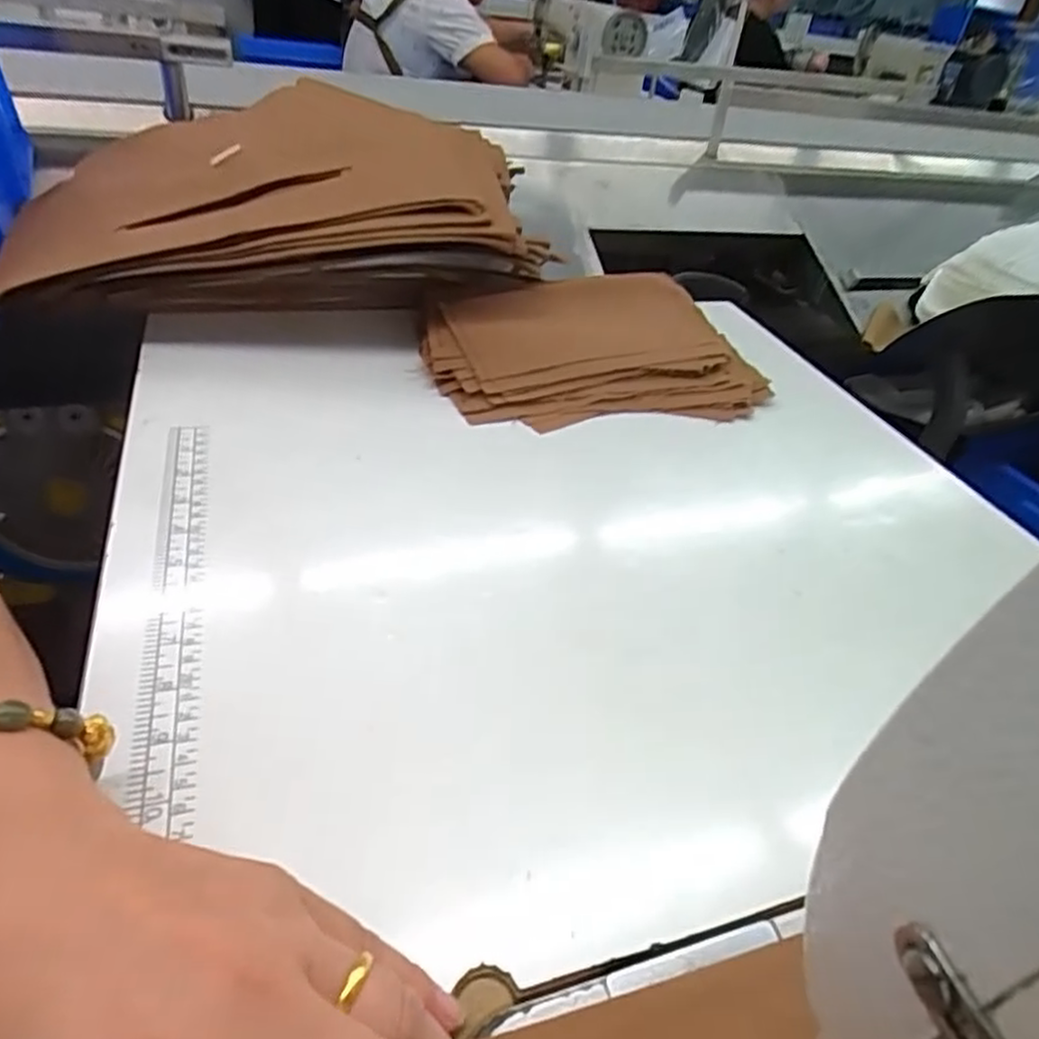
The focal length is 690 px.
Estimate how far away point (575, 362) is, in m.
0.519
